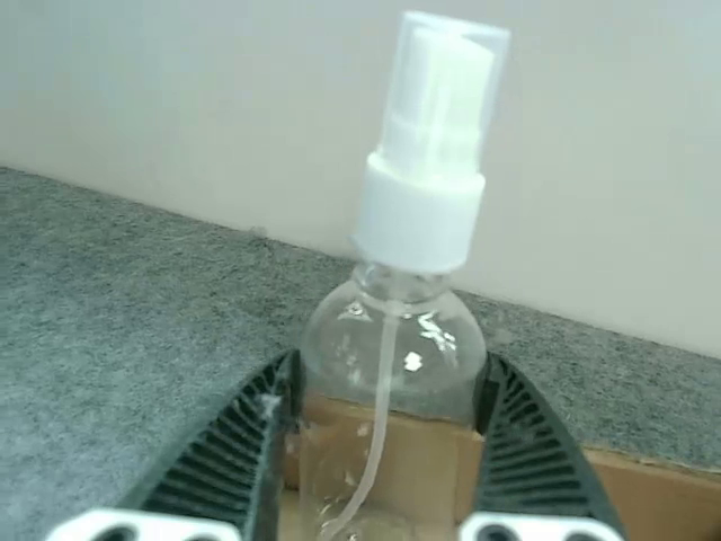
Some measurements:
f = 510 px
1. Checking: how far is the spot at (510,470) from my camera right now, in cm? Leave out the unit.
8.7
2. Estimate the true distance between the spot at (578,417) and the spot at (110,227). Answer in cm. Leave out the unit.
27.8
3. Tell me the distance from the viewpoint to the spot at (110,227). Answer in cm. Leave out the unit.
31.0
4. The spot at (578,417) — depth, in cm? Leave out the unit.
21.2
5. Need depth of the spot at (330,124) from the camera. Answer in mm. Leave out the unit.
273
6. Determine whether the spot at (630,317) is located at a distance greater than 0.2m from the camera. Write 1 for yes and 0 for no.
1
